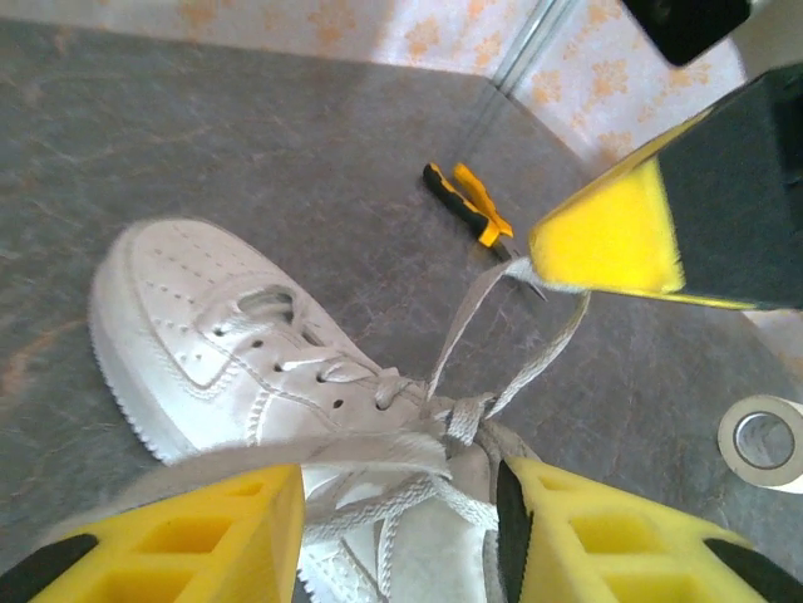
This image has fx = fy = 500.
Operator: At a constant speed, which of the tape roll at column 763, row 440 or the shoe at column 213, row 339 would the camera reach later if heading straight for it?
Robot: the tape roll
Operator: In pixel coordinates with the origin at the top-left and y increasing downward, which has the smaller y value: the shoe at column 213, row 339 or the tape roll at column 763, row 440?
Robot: the shoe
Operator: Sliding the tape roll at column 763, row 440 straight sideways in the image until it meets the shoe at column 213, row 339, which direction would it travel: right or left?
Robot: left
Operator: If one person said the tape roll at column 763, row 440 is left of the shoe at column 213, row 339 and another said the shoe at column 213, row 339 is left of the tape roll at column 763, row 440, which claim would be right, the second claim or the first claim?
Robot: the second claim
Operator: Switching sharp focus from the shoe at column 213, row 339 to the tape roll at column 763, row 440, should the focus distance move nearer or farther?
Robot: farther
